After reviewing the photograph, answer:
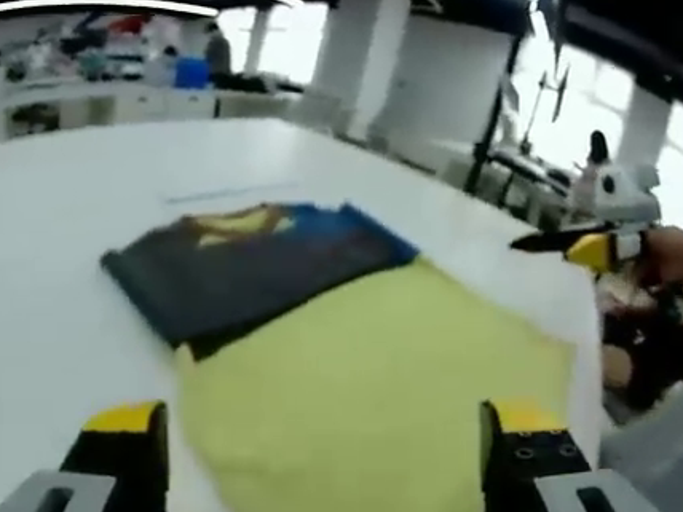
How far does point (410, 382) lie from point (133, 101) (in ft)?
7.68

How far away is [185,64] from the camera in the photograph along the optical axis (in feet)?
6.98

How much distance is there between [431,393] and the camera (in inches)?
9.41

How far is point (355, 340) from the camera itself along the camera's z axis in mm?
273

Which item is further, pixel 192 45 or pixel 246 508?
pixel 192 45

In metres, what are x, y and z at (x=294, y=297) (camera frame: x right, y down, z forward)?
(-0.041, 0.036, 0.293)

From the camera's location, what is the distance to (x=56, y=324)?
187 mm

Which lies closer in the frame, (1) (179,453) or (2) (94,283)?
(1) (179,453)

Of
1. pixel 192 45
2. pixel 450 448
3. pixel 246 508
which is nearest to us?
pixel 246 508

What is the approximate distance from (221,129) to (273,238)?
67.6cm

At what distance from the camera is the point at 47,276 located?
0.733 ft

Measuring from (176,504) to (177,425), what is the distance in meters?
0.05

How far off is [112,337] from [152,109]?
2264 millimetres

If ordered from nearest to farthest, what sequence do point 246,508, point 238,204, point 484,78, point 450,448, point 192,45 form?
1. point 246,508
2. point 450,448
3. point 238,204
4. point 484,78
5. point 192,45

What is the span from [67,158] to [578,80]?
512.5 cm

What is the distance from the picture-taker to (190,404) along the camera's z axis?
17.7 centimetres

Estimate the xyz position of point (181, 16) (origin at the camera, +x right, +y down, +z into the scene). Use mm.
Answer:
(-2821, -4382, 4508)

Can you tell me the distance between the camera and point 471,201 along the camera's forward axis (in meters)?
0.83

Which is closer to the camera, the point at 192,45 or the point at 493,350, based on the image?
the point at 493,350

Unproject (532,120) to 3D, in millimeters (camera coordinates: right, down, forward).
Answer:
(1224, -862, 1794)

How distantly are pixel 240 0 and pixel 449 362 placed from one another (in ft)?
22.28

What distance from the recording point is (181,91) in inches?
78.29

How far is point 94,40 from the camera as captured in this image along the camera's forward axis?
3.54 m
